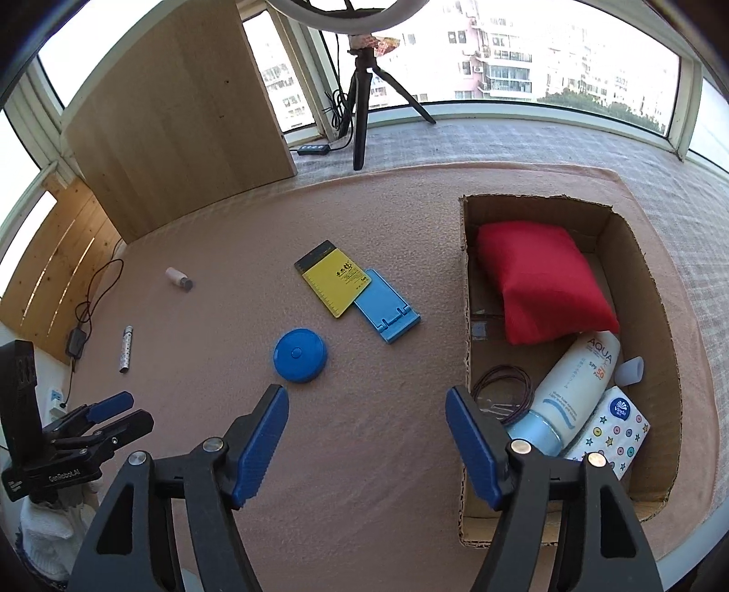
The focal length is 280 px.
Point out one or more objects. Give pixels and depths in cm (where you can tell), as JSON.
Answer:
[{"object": "blue disc", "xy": [300, 354], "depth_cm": 24.2}, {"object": "small cap", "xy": [631, 371]}, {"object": "blue stand", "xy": [387, 312], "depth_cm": 25.1}, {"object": "yellow notepad", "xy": [335, 278], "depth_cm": 28.4}, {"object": "tissue pack", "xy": [609, 433]}, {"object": "cardboard box", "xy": [646, 283]}]

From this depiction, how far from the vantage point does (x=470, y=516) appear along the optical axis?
0.156 meters

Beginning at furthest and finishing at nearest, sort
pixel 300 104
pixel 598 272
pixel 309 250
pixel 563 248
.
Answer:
pixel 300 104
pixel 309 250
pixel 598 272
pixel 563 248

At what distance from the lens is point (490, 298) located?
0.231 m

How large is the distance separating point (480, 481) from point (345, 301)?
215 mm

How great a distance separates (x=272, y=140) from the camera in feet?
1.210

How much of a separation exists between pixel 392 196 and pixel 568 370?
0.280m

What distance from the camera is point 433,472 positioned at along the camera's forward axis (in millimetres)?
183

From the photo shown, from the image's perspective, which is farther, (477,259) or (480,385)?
(477,259)

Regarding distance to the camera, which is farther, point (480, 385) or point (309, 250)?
point (309, 250)

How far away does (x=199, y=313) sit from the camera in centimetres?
32.3

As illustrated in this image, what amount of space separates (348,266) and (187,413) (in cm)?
24.5

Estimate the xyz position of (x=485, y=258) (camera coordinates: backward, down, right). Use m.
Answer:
(-0.211, -0.047, 0.097)

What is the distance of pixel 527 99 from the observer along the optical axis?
0.369 metres

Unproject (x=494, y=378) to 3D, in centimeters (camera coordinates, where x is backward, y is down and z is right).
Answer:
(-20.0, 4.8, 10.0)

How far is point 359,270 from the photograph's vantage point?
0.279 metres

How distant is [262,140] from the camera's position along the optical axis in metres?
0.369

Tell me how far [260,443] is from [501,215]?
9.76 inches
